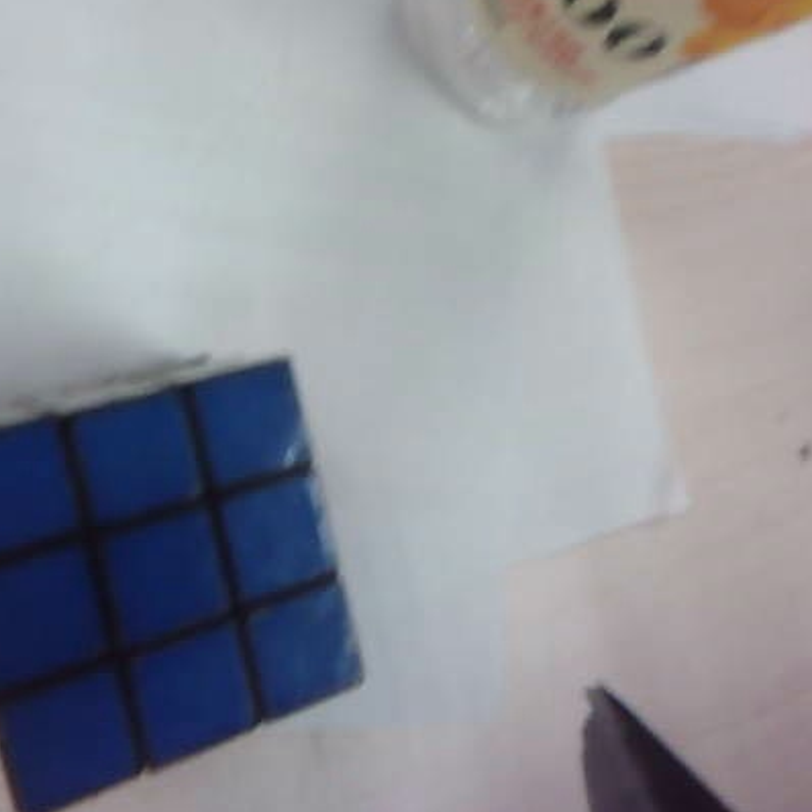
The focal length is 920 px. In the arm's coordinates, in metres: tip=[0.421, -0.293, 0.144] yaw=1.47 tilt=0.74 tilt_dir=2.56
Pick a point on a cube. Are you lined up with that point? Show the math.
Cube: at (137, 533)
Spot straight below the gripper: (123, 624)
Error right in the image ≈ 0.002 m
Error up in the image ≈ 0.013 m
Image right, in the arm's axes = (cos(yaw), sin(yaw)) = (cos(1.47), sin(1.47)) = (0.101, 0.995)
Image up, in the arm's axes = (-sin(yaw), cos(yaw)) = (-0.995, 0.101)
Move = error right * image right + error up * image up = 0.002 * (0.101, 0.995) + 0.013 * (-0.995, 0.101) = (-0.013, 0.003) m
New position = tip + move = (0.421, -0.293) + (-0.013, 0.003) = (0.408, -0.290) m
Distance to move = sqrt((-0.013)^2 + 0.003^2) = 0.013 m
Lined up (within 0.02 m)? 0.013 < 0.02, so yes
